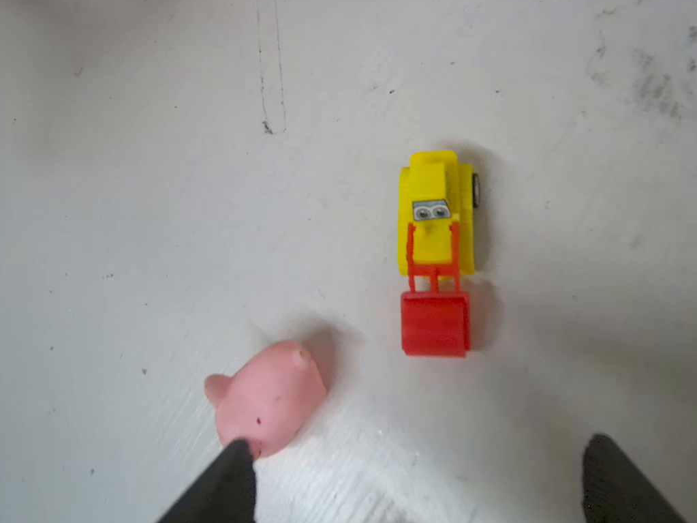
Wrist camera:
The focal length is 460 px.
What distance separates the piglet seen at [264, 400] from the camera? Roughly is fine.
7 inches
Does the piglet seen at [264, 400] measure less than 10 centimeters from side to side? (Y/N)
Y
